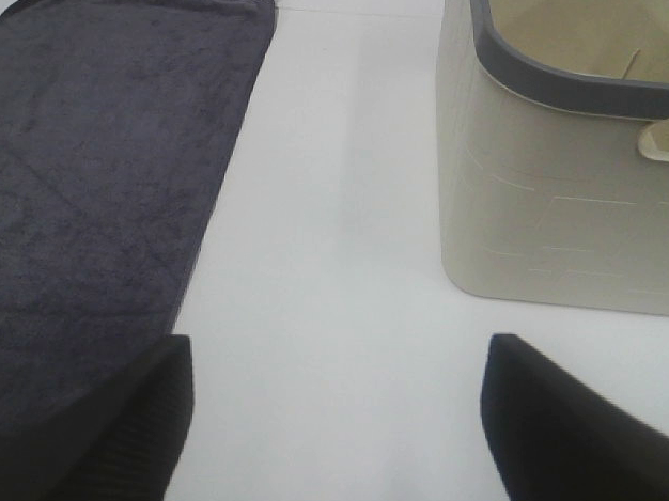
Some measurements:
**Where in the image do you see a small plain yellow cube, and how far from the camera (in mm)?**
I can't tell, because I don't see any small plain yellow cube.

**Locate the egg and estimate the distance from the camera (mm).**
I don't see the egg anywhere in the frame.

